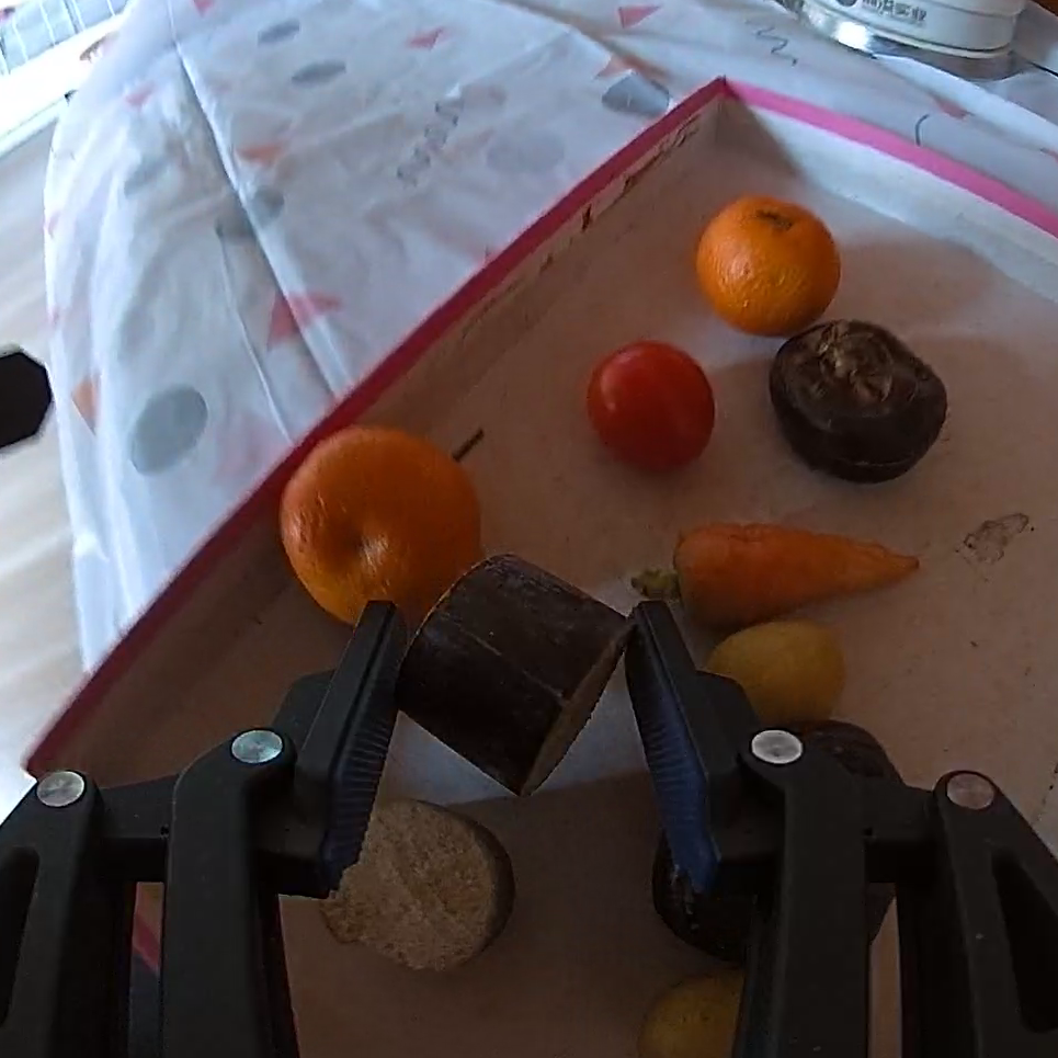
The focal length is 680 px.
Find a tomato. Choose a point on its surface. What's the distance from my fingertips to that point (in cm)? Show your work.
Where the fingertips would meet: at (519, 623), depth ≈ 12.9 cm
Tomato: at (652, 412), depth ≈ 14.4 cm
Ahead = object depth - fingertip depth = 14.4 - 12.9 = 1.5 cm
Right of the fingertips ≈ 2.9 cm
Down from the fingertips ≈ -4.2 cm
Distance = sqrt(ahead^2 + right^2 + down^2) = sqrt(1.5^2 + 2.9^2 + (-4.2)^2) = 5.3 cm
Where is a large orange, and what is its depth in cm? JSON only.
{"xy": [378, 516], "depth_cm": 12.3}
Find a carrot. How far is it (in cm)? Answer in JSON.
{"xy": [744, 576], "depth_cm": 12.2}
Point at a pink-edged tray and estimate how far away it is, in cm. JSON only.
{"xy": [1019, 660], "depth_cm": 11.8}
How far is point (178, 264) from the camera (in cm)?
23.3
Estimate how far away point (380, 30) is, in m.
0.348
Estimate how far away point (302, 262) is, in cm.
22.0
